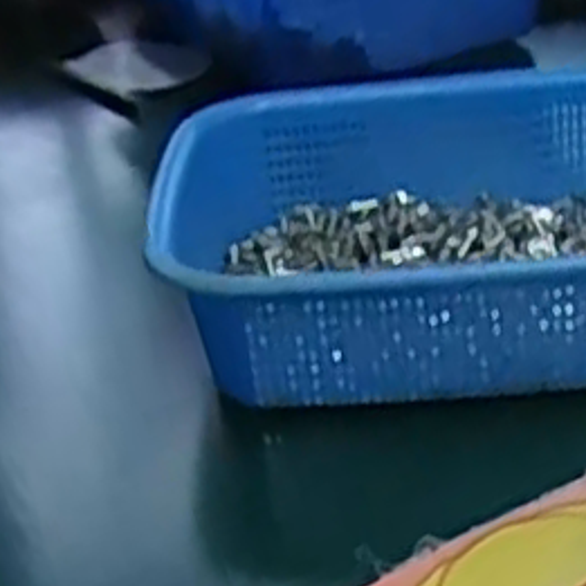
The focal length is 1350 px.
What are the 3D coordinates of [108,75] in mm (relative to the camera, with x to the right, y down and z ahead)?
(-133, -157, 1015)

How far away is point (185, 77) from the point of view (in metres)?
0.947

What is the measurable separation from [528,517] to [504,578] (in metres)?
0.035

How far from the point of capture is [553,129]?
683mm

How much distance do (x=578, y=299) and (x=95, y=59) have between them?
0.578 m

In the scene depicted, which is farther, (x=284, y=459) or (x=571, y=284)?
(x=284, y=459)

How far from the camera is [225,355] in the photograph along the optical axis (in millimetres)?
565

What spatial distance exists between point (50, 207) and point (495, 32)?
30.8cm

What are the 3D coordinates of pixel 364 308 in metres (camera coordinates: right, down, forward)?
(0.028, 0.006, 0.525)

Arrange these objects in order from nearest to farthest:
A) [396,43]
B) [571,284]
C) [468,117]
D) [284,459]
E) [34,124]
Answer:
[571,284] → [284,459] → [468,117] → [396,43] → [34,124]

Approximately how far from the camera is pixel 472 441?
580 mm

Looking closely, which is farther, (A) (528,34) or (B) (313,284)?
(A) (528,34)

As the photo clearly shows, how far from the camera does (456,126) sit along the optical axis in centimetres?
68.9

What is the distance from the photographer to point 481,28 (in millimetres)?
886

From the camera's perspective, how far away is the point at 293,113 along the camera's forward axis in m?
0.680

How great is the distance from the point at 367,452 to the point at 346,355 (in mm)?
69

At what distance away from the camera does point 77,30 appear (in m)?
1.118

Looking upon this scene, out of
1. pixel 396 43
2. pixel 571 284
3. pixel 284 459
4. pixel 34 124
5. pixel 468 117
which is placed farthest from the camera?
pixel 34 124

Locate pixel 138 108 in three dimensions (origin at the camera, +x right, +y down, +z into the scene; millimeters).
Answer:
(-114, -135, 1033)

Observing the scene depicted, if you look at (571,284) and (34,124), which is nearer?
(571,284)

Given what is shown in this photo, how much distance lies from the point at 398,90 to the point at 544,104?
0.074 metres

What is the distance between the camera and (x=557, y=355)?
540mm

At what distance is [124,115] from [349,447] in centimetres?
51.9
